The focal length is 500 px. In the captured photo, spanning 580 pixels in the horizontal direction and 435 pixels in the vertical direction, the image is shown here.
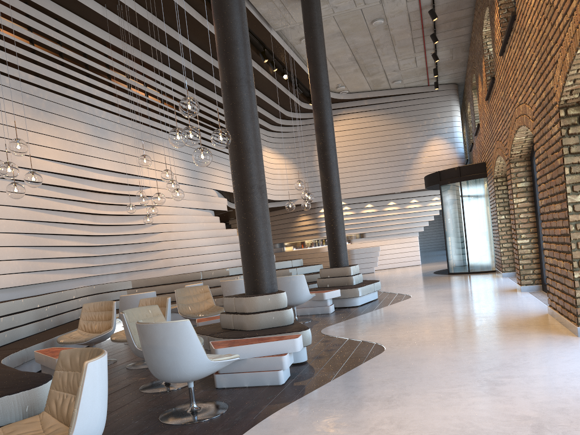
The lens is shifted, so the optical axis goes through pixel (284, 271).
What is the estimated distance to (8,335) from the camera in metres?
6.31

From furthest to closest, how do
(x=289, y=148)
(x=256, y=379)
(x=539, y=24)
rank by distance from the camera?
(x=289, y=148)
(x=539, y=24)
(x=256, y=379)

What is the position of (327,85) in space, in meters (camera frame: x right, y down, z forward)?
(0.82, -3.56, 9.58)

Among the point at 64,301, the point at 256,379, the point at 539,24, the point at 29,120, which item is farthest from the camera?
the point at 64,301

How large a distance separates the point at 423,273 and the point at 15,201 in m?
11.1

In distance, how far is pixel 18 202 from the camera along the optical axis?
6825 mm

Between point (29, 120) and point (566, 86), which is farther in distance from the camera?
point (29, 120)

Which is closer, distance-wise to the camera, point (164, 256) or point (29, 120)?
point (29, 120)

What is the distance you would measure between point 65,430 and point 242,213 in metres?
3.32

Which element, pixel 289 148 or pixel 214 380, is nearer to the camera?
pixel 214 380

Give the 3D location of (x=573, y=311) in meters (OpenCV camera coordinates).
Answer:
(2.87, 0.39, 4.95)

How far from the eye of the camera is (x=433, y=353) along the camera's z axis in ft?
16.0

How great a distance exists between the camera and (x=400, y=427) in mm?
3065

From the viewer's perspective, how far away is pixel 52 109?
24.7 ft

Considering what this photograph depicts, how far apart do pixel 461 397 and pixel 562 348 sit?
1.64 metres

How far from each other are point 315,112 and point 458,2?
4538 mm

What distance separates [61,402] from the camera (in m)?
2.68

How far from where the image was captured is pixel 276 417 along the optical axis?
3513 millimetres

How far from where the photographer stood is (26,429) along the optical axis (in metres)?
2.60

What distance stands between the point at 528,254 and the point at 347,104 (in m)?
10.4

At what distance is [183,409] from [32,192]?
4769 mm

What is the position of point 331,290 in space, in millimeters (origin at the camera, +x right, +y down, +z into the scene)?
(827, 331, 8807)

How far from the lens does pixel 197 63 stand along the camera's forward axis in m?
11.4
